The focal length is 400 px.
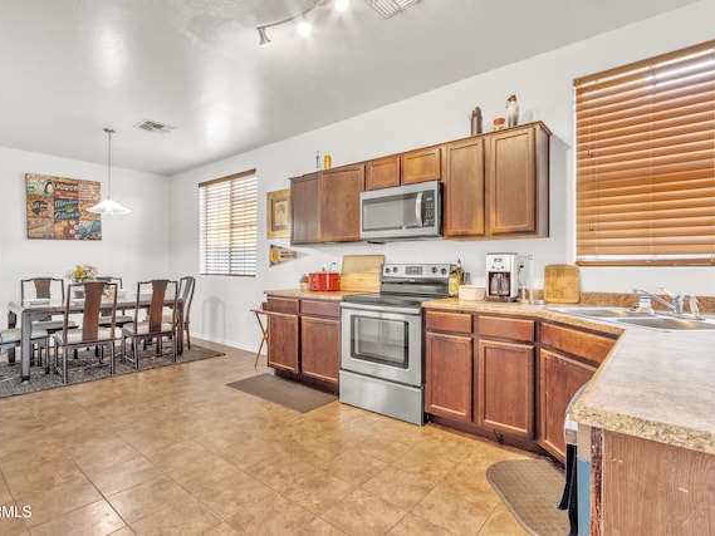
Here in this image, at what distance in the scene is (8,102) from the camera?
3640 millimetres

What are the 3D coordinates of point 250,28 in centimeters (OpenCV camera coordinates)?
(-70, -156, 256)

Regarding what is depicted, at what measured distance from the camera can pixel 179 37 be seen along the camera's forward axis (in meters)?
2.65

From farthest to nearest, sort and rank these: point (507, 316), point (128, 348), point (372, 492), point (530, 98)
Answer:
1. point (128, 348)
2. point (530, 98)
3. point (507, 316)
4. point (372, 492)

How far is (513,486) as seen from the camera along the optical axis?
7.09 ft

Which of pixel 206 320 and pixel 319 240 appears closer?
pixel 319 240

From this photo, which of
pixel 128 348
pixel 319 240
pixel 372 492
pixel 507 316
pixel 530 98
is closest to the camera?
pixel 372 492

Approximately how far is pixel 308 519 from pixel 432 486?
2.29 ft

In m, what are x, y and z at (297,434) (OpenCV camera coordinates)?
(-0.42, 1.17, 2.75)

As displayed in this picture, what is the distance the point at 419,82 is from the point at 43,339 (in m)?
4.66

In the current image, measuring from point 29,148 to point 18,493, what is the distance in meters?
4.92

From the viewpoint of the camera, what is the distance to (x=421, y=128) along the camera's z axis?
3.65 m

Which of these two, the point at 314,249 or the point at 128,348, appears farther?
the point at 128,348

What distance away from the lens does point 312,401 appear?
343 cm

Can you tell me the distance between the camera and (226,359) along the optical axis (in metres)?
4.83

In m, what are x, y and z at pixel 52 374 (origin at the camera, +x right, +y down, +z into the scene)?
(-3.22, 1.12, 4.06)

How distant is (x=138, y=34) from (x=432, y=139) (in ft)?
7.82

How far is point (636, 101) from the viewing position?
2.65 metres

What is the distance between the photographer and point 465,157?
119 inches

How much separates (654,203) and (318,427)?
2688 mm

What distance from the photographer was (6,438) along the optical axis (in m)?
2.59

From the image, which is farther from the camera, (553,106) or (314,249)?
(314,249)

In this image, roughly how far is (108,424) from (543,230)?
345 cm
